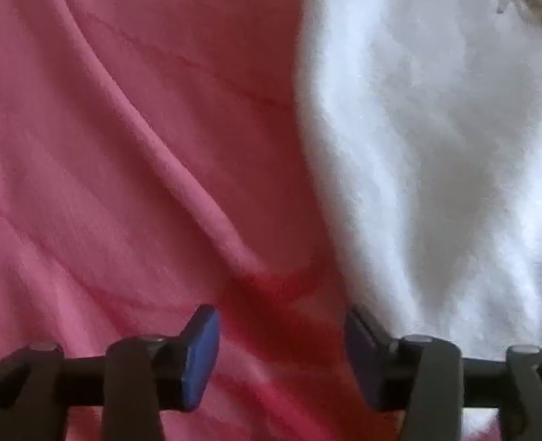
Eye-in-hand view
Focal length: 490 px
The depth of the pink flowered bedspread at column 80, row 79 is 21.0 cm.
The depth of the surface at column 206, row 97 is 23.0 cm.
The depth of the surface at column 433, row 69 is 28.0 cm.
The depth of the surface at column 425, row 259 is 21.7 cm.
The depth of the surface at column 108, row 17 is 23.0 cm.
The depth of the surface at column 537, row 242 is 24.4 cm.
